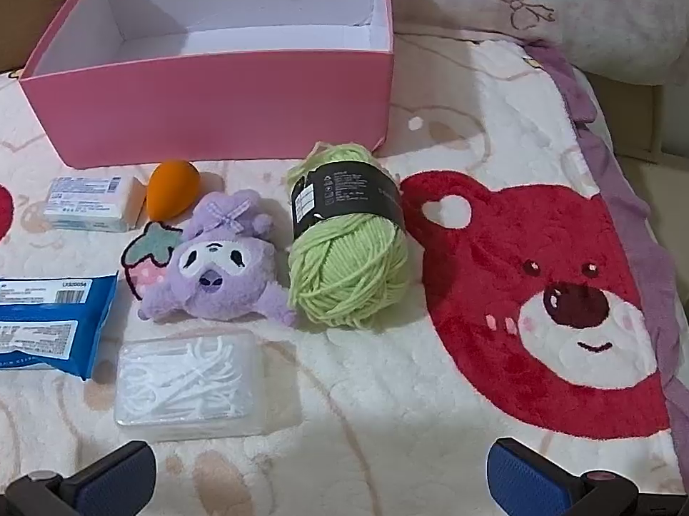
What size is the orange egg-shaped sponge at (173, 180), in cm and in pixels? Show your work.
Physical size ≈ 4.4 cm
Opposite edges: (173, 160), (173, 218)
Size in pixels = 218 − 160 = 58 px
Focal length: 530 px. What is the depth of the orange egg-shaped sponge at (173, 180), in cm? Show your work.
Depth = focal length × physical size ÷ size in pixels = 530 × 4.4 ÷ 58 = 40.2 cm
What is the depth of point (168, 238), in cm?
39.1
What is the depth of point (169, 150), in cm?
40.9
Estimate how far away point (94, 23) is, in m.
0.434
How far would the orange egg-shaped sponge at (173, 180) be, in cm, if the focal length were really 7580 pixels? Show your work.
Depth = focal length × physical size ÷ size in pixels = 7580 × 4.4 ÷ 58 = 575.0 cm
